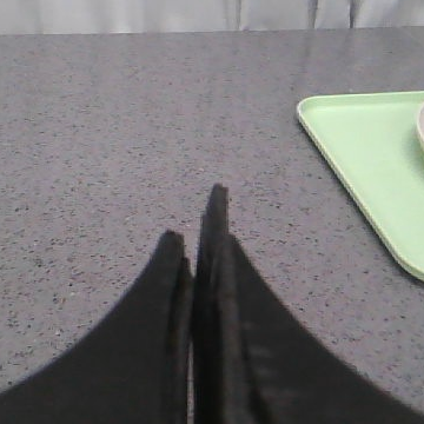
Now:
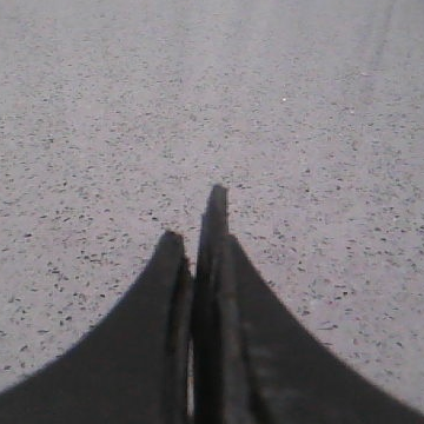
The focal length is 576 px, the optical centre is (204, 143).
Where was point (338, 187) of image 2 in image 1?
hidden
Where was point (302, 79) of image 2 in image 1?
[146, 184]
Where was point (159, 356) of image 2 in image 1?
on the gripper
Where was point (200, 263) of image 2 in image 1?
on the gripper
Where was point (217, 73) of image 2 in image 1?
[65, 187]
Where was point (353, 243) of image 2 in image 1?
hidden
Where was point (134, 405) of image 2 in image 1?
on the gripper
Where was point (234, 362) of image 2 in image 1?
on the gripper
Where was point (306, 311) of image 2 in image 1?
out of view
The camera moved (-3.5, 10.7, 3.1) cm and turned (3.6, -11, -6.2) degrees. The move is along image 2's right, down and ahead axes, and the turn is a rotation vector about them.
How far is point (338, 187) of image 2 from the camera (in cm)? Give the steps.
Match in image 1: hidden, so can't triangulate
Estimated depth ~ 28.9 cm
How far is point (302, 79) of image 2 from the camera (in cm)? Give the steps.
Match in image 1: (146, 184)
Lens distortion: small
Without the rotation = (146, 184) rotated by (-3.6, 11, 6.2) degrees = (251, 220)
Parallax in y = 220 - 79 = 141 px
Pixels from centre = 220 - 143 = 77 px
Depth = (focal length * move down - pixels from centre * move ahead) / parallax = (576 * 10.7 - 77 * 3.1) / 141 = (6163.2 - 238.7) / 141 = 5924.5 / 141 = 42.0 cm
